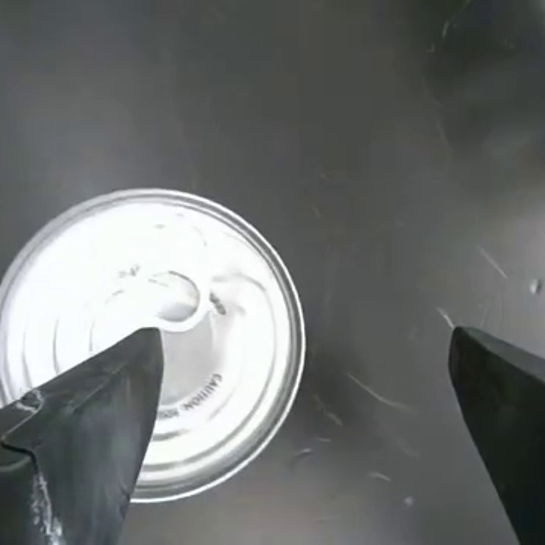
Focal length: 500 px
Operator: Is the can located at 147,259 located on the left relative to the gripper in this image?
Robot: Yes
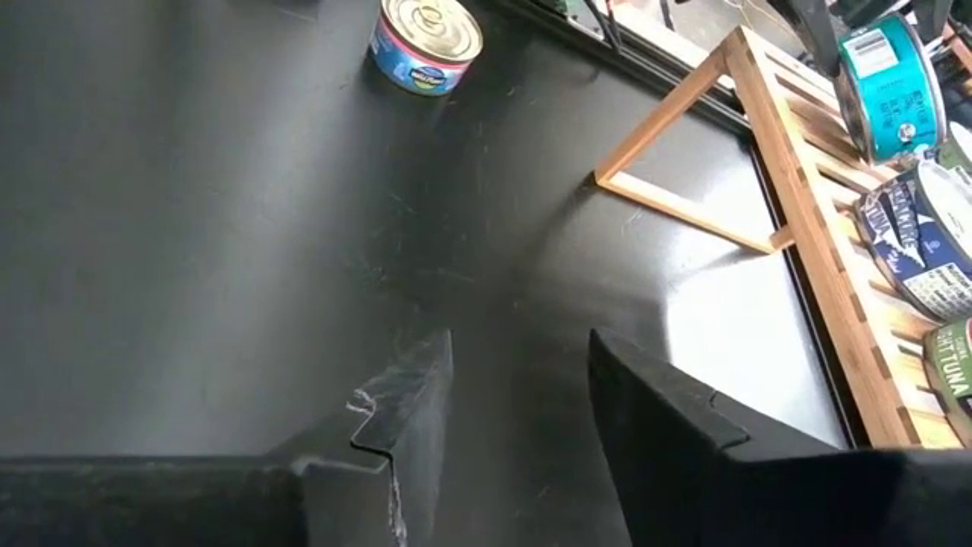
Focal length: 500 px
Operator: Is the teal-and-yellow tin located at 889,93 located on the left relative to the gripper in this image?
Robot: No
